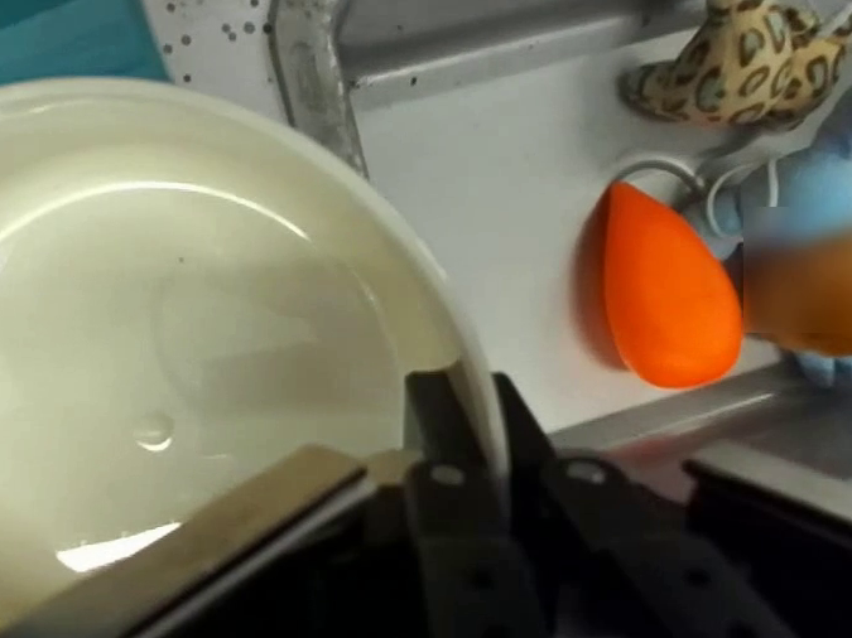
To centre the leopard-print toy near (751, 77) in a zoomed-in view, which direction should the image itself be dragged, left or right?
left
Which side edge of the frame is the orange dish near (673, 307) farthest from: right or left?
left
